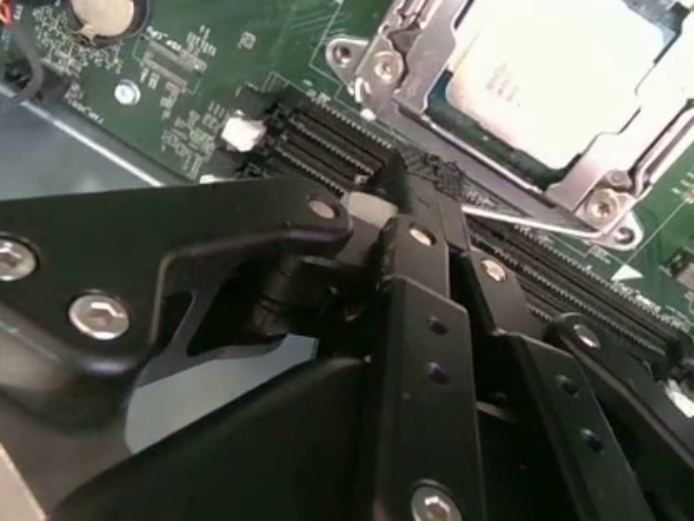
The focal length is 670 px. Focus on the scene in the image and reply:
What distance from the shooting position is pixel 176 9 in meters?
0.185

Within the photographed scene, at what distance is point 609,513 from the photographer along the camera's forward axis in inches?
2.85

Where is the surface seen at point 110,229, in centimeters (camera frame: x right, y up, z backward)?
(-2.9, 0.4, -8.3)

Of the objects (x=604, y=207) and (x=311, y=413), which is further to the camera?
(x=604, y=207)

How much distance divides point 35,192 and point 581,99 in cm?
14.6

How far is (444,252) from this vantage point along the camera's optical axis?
0.119 metres

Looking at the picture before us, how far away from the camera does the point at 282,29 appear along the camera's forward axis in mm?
180

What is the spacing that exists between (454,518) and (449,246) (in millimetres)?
69

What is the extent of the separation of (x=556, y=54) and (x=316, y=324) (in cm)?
9.4

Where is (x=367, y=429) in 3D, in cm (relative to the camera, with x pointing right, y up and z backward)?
(0.2, -1.9, -7.4)

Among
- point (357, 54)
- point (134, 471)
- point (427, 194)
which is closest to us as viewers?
point (134, 471)

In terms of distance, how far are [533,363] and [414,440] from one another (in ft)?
0.104

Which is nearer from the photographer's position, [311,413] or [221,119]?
[311,413]

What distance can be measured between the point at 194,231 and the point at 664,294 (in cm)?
15.2

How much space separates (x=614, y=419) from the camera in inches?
4.10

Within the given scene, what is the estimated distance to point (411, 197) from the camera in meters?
0.136

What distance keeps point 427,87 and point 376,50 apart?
17 mm

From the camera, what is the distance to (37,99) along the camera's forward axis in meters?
0.199

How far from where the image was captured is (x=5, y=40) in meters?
0.204

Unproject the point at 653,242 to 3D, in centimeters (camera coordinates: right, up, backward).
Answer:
(8.6, 0.5, -18.3)

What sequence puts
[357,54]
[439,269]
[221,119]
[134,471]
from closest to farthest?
1. [134,471]
2. [439,269]
3. [357,54]
4. [221,119]

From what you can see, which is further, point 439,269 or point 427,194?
point 427,194

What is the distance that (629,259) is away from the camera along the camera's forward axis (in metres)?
0.188
